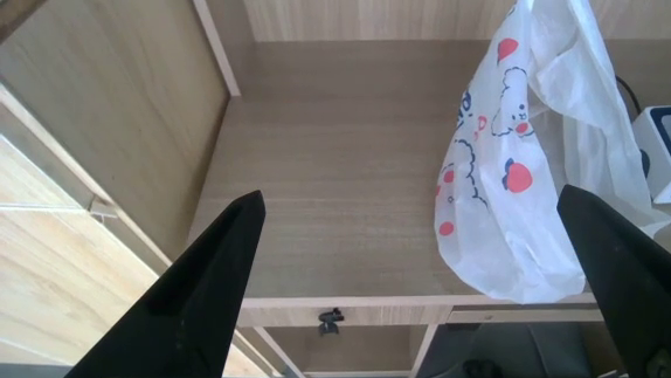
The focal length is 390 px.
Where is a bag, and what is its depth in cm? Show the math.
Position in the image: (505, 246)
Opposite edges: (486, 54), (577, 292)
Span in pixels = sqrt((577 - 486)^2 + (292 - 54)^2) = 255 px
True span: about 25.5 cm
Distance from the camera = focal length * true span / span in pixels = 390 * 25.5 / 255 = 39.0 cm
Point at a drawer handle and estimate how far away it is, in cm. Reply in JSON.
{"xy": [333, 316], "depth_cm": 46.1}
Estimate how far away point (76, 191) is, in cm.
34.2
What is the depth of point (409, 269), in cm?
44.1
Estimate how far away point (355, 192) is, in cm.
50.2
